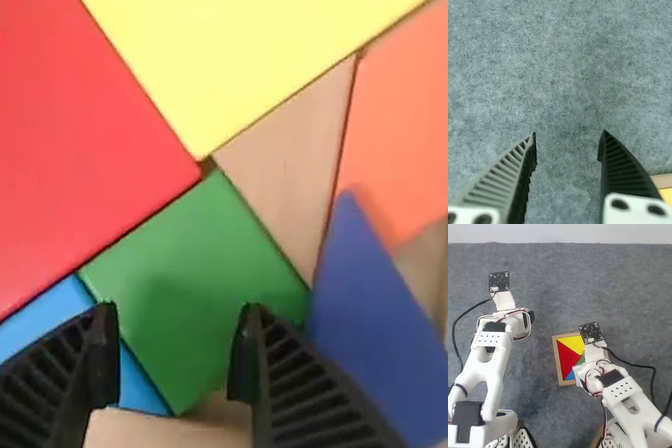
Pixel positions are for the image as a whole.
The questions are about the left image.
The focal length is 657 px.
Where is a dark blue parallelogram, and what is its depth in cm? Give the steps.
Pixel: (387, 338)
Edges: (323, 252), (441, 443)
Size in the image = √((441 − 323)² + (443 − 252)²) = 225 px
Real size ≈ 4.2 cm
Depth = focal length × real size ÷ size in the image = 657 × 4.2 ÷ 225 = 12.3 cm
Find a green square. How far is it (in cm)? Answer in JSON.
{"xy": [191, 273], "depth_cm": 13.3}
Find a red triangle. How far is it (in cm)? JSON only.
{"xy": [61, 150], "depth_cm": 13.7}
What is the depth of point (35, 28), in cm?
13.9
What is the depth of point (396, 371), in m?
0.13
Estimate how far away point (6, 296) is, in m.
0.14
